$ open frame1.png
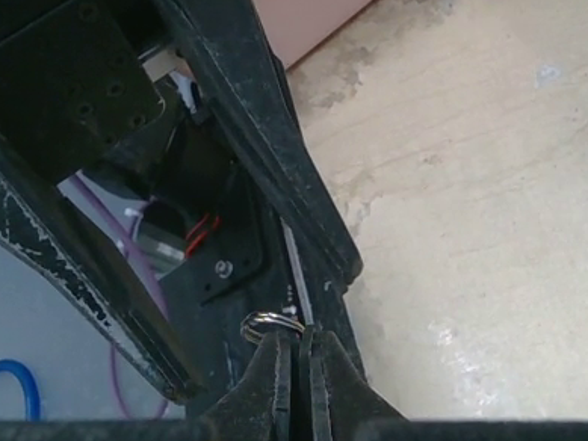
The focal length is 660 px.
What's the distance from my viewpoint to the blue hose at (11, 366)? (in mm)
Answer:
The blue hose at (11, 366) sits about 646 millimeters away.
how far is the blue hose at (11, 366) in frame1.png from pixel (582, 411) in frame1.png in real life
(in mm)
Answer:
Looks like 529 millimeters.
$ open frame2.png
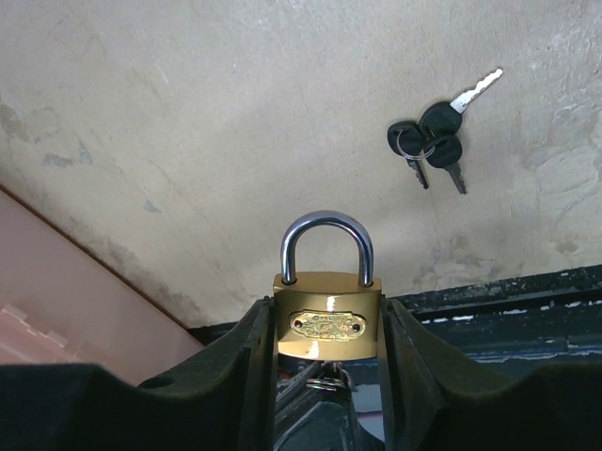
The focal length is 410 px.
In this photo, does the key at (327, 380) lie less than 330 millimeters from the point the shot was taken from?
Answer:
Yes.
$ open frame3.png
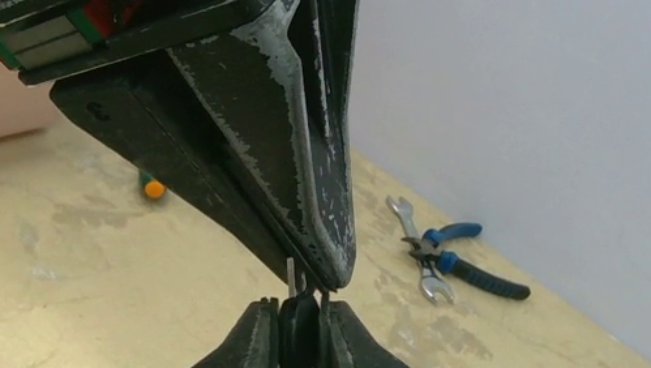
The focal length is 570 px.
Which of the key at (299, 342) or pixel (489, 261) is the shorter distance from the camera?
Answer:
The key at (299, 342), it seems.
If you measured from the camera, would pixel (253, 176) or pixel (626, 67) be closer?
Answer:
Pretty sure it's pixel (253, 176).
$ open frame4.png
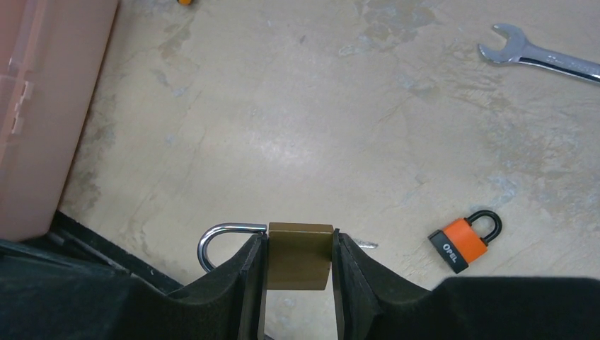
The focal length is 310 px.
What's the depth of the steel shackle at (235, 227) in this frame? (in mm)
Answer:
153 millimeters or so.
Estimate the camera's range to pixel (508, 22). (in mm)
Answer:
Close to 334 millimeters.
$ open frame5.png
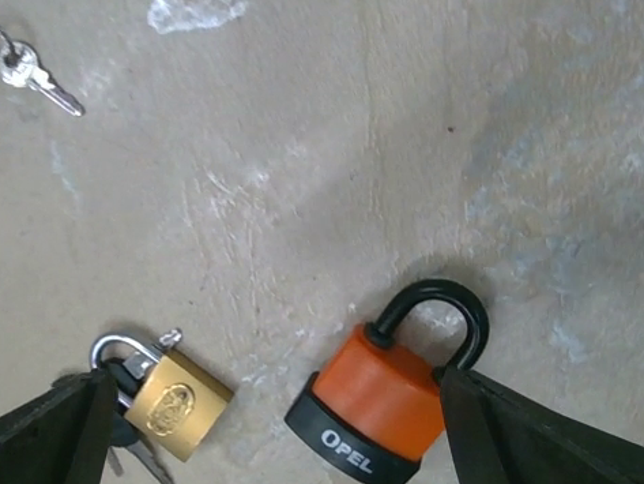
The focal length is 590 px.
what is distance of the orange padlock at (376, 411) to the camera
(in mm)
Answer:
Roughly 185 millimeters from the viewpoint.
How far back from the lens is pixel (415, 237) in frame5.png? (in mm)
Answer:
I'd estimate 187 millimeters.
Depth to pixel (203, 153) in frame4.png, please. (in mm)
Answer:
Depth: 427 millimeters.
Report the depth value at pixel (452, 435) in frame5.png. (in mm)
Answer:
Somewhere near 144 millimeters.
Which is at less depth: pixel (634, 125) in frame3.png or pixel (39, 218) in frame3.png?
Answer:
Closer: pixel (39, 218) in frame3.png
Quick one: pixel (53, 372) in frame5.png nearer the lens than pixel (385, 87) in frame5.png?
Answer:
No.
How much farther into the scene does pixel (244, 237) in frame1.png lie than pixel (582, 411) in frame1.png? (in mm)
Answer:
It's 183 millimeters farther away.
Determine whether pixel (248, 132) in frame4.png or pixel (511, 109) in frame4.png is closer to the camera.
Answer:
Pixel (511, 109) in frame4.png sits closer.
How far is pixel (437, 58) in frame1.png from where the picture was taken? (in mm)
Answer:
Approximately 457 millimeters.
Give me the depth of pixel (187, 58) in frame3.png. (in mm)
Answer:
99 millimeters or so.
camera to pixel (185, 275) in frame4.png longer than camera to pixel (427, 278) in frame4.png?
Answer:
Yes.
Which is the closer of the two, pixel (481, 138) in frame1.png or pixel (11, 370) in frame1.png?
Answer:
That would be pixel (481, 138) in frame1.png.
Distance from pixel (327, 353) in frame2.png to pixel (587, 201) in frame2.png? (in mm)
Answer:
~208 millimeters
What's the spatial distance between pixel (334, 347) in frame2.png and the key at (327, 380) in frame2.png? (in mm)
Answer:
~27 millimeters
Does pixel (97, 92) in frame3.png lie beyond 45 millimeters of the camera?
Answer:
Yes.
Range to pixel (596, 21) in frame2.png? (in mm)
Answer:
Pixel (596, 21) in frame2.png sits about 179 millimeters away.
